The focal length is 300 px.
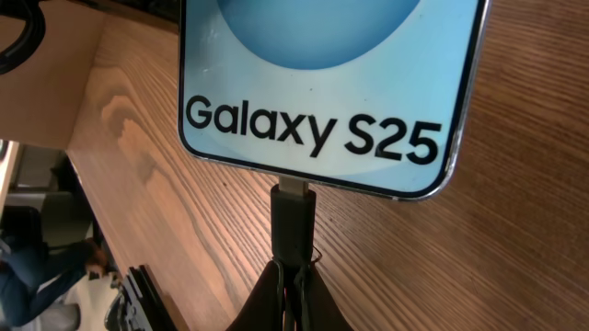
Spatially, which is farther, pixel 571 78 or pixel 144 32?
pixel 144 32

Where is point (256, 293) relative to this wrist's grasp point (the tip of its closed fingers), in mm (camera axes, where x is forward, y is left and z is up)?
(-26, 8, 5)

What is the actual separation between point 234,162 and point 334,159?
2.7 cm

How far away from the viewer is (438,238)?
0.184 m

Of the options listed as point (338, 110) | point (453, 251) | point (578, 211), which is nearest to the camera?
point (338, 110)

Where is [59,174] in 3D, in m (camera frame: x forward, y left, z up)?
(1.890, 1.486, -0.060)

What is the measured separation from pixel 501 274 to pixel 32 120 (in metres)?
0.733

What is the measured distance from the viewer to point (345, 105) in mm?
66

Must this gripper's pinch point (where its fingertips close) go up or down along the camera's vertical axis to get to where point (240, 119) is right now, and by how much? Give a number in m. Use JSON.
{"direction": "up", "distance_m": 0.047}

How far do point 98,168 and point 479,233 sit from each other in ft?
1.843

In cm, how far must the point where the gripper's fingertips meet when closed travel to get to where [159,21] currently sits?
9.1

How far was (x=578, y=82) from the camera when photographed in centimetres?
15.1

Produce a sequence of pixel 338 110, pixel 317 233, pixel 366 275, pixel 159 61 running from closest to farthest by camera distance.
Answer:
pixel 338 110 → pixel 366 275 → pixel 317 233 → pixel 159 61

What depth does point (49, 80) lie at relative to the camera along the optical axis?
539mm

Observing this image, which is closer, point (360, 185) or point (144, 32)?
point (360, 185)

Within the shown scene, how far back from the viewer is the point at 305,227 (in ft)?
0.281

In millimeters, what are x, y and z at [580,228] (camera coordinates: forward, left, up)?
(146, -142, -31)

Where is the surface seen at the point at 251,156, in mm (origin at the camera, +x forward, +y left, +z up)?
(77, 10, 2)

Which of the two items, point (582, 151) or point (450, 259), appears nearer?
point (582, 151)

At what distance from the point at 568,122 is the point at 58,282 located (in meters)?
2.527

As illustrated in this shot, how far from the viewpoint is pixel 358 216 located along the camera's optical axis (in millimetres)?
217

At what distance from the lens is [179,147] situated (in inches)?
14.37

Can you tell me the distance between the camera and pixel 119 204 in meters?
0.454

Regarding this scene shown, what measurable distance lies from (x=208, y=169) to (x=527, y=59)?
282 millimetres

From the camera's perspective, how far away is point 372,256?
0.209 m

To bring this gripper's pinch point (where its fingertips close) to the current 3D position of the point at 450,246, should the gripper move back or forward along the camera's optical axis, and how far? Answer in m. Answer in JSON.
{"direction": "forward", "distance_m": 0.085}

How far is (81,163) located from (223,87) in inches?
24.45
